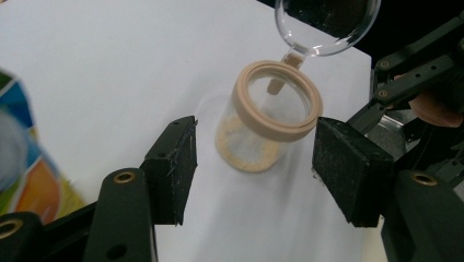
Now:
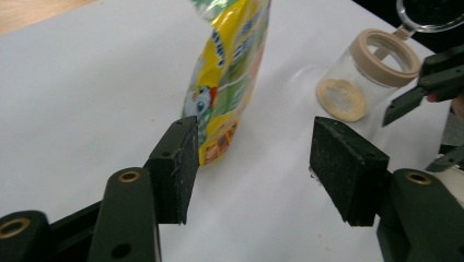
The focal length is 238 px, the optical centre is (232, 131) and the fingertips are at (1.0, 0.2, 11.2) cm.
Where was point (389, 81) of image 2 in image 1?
[277, 137]
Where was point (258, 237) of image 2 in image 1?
out of view
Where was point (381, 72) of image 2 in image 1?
[265, 129]
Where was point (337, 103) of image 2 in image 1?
[242, 153]
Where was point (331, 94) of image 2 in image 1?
[233, 141]
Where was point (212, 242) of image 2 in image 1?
out of view
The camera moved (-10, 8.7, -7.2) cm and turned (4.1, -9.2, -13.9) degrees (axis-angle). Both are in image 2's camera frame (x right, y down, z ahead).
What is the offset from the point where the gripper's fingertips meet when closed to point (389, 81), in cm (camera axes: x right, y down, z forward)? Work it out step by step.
In image 1: (277, 137)
Lens distortion: small
With the camera's turn undone = (277, 137) rotated by (-4.1, 9.2, 13.9) degrees = (313, 171)
Shift in y = 171 − 81 = 90 px
Pixels from centre = 171 − 131 = 40 px
Depth = (focal length × move down − pixels from centre × move ahead) / shift = (238 × 8.7 − 40 × (-7.2)) / 90 = (2070.6 − (-288)) / 90 = 2358.6 / 90 = 26.2 cm
Right of the camera ≈ 17.4 cm
Down from the camera ≈ -5.6 cm
From the fingertips = (right, down, depth) − fingertips = (17.4, -5.6, 26.2) − (1.0, 0.2, 11.2) = (16.4, -5.8, 15.0) cm
Between the fingers? no
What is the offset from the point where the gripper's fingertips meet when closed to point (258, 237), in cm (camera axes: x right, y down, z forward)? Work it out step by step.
In image 1: out of view, so can't triangulate
Depth ≈ 22.9 cm
Right of the camera = (x − centre x) × depth / focal length = (258 − 232) × 22.9 / 238 = 2.5 cm
Down from the camera = (y − centre y) × depth / focal length = (237 − 131) × 22.9 / 238 = 10.2 cm
From the fingertips = (right, down, depth) − fingertips = (2.5, 10.2, 22.9) − (1.0, 0.2, 11.2) = (1.5, 10.0, 11.7) cm
Between the fingers? no
